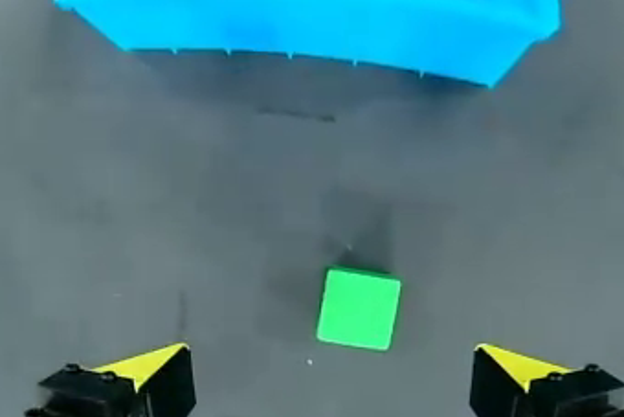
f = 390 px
**Question:** How much is the width of the green cube in centimetres? Format: JSON
**Answer:** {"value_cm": 3.0}

**Question:** How long would a straight line from the blue plastic box seen at (318, 35) to the green cube seen at (356, 307) be in centimetres? Format: JSON
**Answer:** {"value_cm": 12.0}

